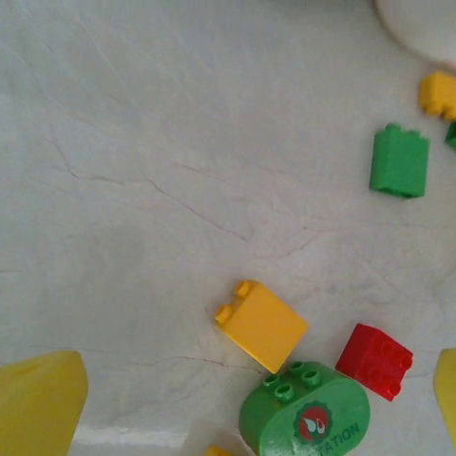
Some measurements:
Query: If this photo were flipped vertically, which side of the square red lego seen at 372,358 would the yellow lego seen at 256,322 appear on, left or right?
Result: left
Query: To guide a person at the camera from the yellow lego seen at 256,322 to the square red lego seen at 372,358, do I say go right or left?
Result: right
Query: For a narrow frame that holds only half the photo, right or left, which half should go in so the green lego seen at 310,410 is excluded?
Result: left
Query: Suppose the image is mirrored top-to-bottom; is the green lego seen at 310,410 then positioned lower in it than the yellow lego seen at 256,322?
Result: no
